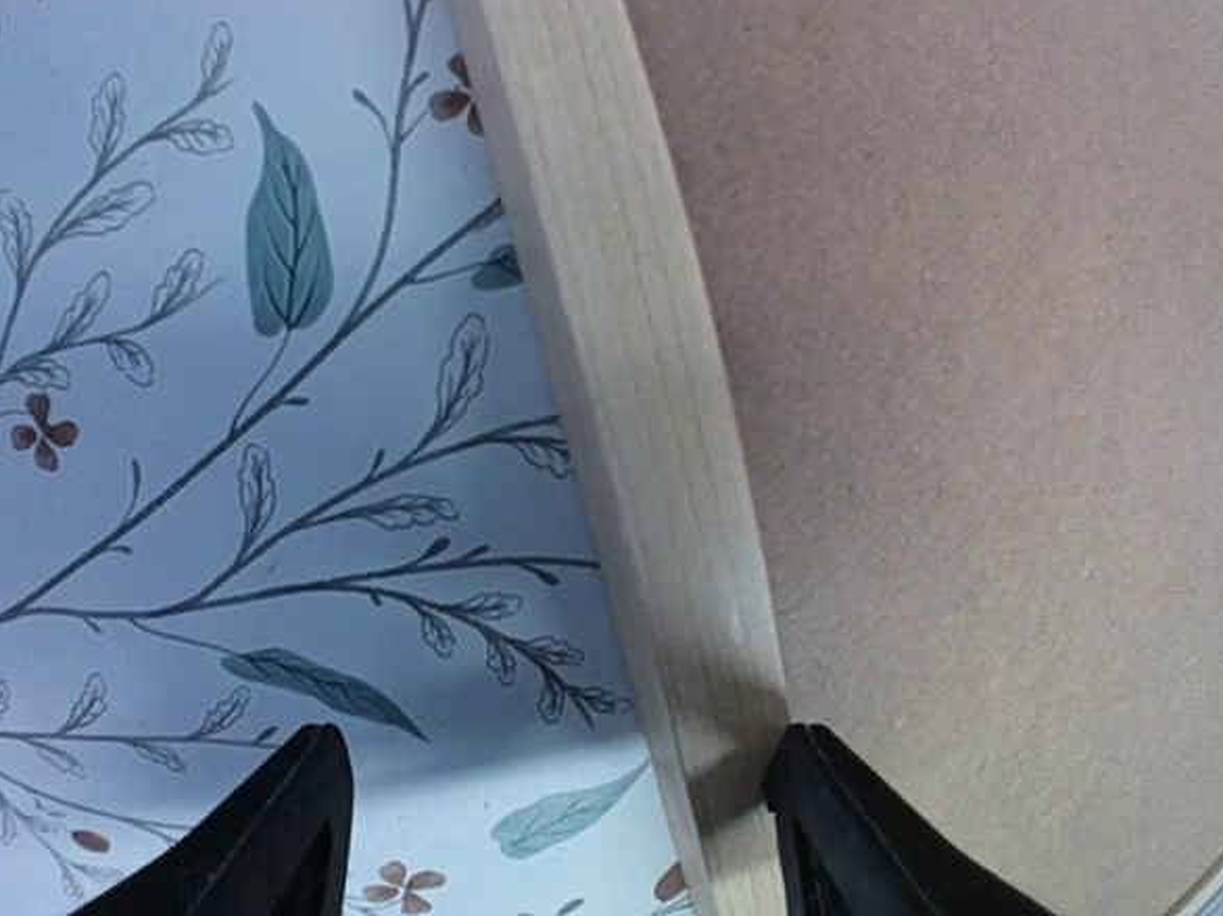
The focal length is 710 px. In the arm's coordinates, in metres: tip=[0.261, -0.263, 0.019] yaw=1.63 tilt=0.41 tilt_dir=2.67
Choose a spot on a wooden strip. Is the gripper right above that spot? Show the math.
Wooden strip: pixel (597, 222)
Going straight down, the gripper lands at: (539, 703)
Offset right in the image: about 0.004 m
Offset up in the image: about 0.075 m
Image right, in the arm's axes = (cos(yaw), sin(yaw)) = (cos(1.63), sin(1.63)) = (-0.059, 0.998)
Image up, in the arm's axes = (-sin(yaw), cos(yaw)) = (-0.998, -0.059)
Move = offset right * image right + offset up * image up = 0.004 * (-0.059, 0.998) + 0.075 * (-0.998, -0.059) = (-0.075, 0.000) m
New position = tip + move = (0.261, -0.263) + (-0.075, 0.000) = (0.186, -0.263) m
Length of the move = sqrt((-0.075)^2 + 0.000^2) = 0.075 m
Lined up (within 0.02 m)? 0.075 >= 0.02, so no
